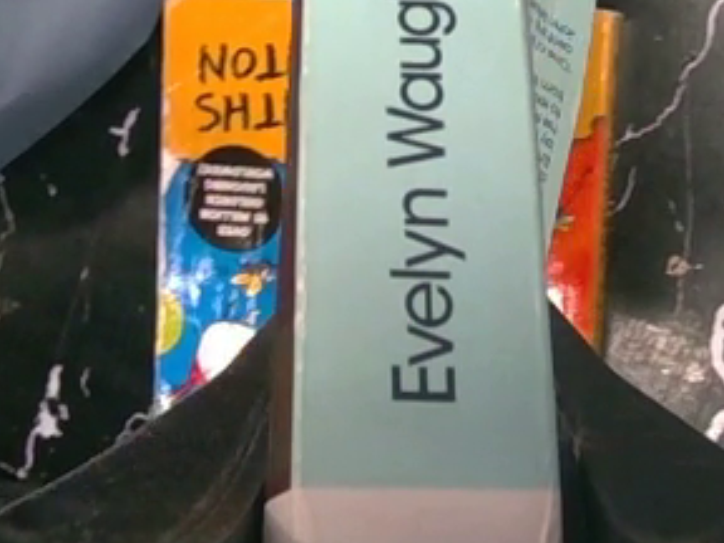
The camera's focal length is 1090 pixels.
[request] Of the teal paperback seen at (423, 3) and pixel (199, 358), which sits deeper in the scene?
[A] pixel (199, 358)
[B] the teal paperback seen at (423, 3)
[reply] A
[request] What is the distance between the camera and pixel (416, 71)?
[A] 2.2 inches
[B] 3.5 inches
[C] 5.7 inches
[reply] B
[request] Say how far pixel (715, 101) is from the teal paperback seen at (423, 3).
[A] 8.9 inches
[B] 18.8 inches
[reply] A
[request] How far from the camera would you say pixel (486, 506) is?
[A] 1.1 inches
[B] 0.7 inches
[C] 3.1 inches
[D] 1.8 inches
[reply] C
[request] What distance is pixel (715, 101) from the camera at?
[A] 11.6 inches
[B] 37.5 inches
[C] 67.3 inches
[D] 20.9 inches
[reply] A
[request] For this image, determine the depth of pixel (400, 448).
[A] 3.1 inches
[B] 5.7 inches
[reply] A
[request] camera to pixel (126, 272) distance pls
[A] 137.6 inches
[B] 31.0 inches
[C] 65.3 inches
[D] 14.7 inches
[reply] D
